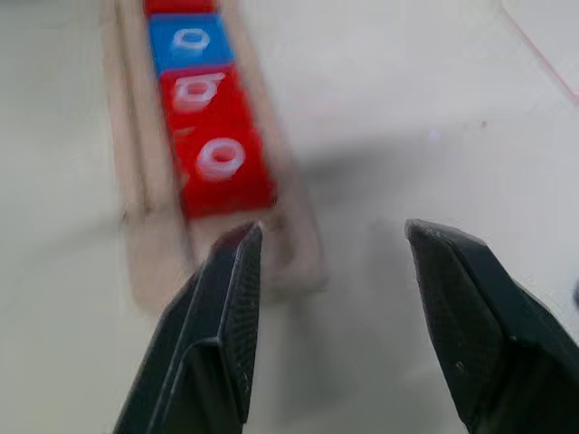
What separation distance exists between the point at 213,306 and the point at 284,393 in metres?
0.056

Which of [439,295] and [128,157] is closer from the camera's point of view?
[439,295]

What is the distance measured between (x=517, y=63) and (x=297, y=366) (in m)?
0.202

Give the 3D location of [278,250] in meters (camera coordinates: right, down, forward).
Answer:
(-0.002, 0.012, 0.124)

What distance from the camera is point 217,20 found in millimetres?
164

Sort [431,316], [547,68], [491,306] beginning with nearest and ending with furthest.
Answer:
1. [491,306]
2. [431,316]
3. [547,68]

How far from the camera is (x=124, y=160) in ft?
0.422

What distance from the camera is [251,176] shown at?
12.5 cm

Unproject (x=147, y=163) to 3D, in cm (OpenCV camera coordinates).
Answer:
(-5.0, -1.9, 12.9)

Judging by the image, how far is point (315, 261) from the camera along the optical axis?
0.412ft

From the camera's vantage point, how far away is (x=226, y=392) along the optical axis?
6.5cm

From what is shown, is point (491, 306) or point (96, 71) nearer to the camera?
point (491, 306)

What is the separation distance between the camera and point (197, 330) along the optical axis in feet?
0.201

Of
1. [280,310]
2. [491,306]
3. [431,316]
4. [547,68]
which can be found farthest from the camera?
[547,68]

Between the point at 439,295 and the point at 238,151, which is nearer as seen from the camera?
the point at 439,295

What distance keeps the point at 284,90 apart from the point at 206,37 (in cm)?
4.1

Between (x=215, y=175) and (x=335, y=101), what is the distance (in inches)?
2.99

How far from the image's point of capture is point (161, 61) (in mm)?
143

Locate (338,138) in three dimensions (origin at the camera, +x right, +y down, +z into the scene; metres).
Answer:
(0.024, -0.034, 0.155)

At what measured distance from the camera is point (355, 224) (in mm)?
136

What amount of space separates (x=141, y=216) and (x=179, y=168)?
21 mm

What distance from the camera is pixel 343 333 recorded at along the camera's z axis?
0.116 meters
